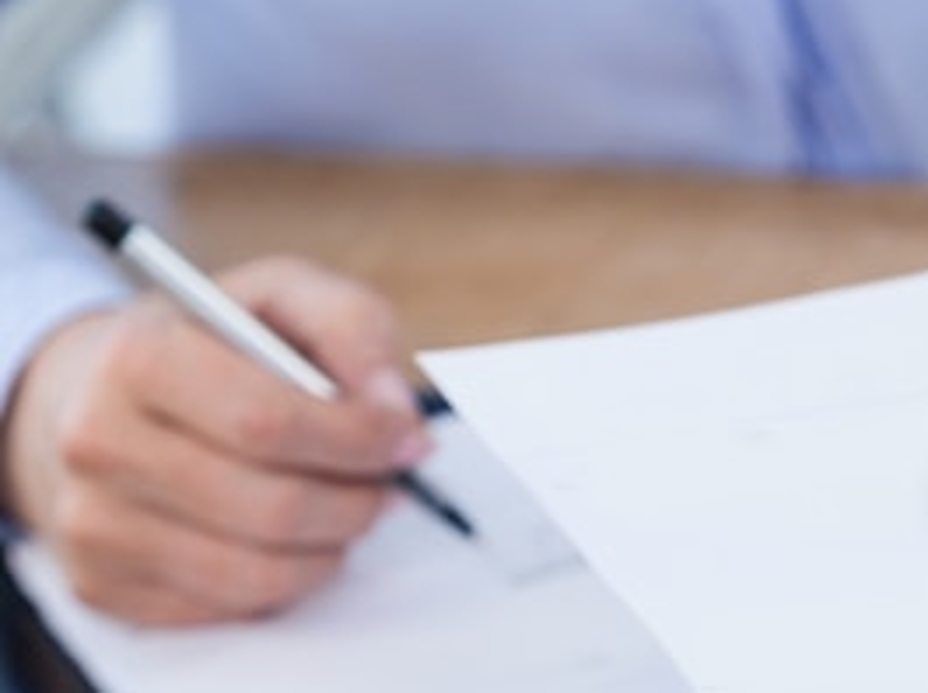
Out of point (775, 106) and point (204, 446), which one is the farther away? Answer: point (775, 106)
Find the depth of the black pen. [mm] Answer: 1111 millimeters
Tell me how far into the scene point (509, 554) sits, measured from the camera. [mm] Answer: 1068 millimeters
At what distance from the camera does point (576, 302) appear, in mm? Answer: 1208 millimeters
